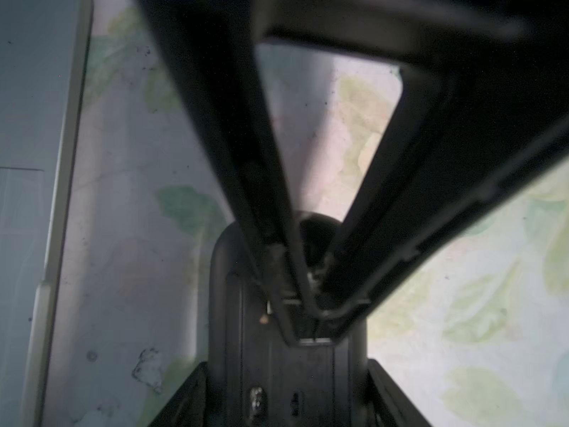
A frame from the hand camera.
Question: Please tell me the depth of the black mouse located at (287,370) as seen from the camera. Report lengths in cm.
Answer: about 7.1 cm

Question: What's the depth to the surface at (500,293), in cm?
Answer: about 9.7 cm

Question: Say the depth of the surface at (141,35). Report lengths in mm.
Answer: about 113 mm

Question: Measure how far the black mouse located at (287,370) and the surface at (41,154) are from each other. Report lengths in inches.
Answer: about 4.9 in

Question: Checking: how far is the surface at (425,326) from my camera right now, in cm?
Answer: about 9.6 cm

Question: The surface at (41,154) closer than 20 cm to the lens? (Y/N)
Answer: Y

